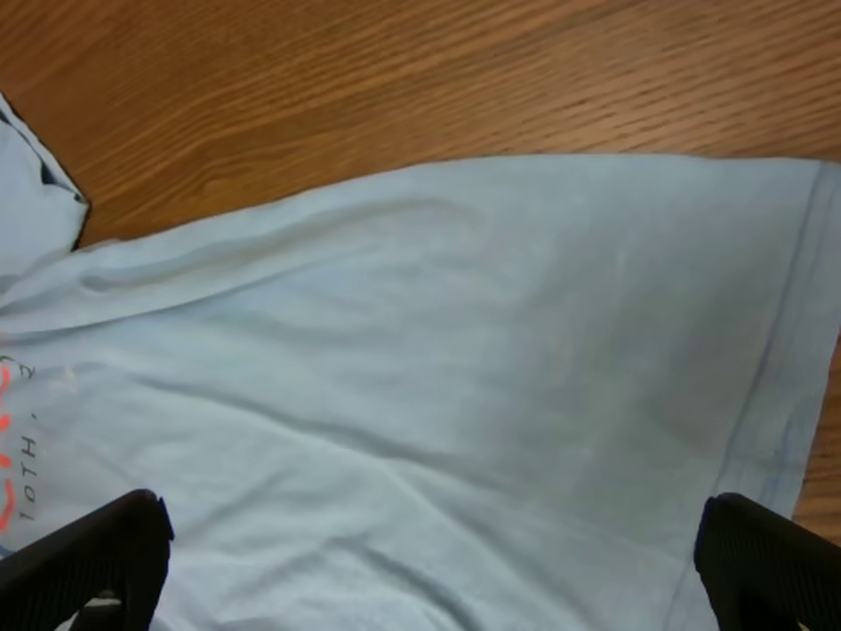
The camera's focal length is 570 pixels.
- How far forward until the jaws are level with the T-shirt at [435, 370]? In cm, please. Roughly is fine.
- 16 cm
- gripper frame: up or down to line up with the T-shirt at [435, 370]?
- down
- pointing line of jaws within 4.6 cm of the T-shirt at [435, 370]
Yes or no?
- no
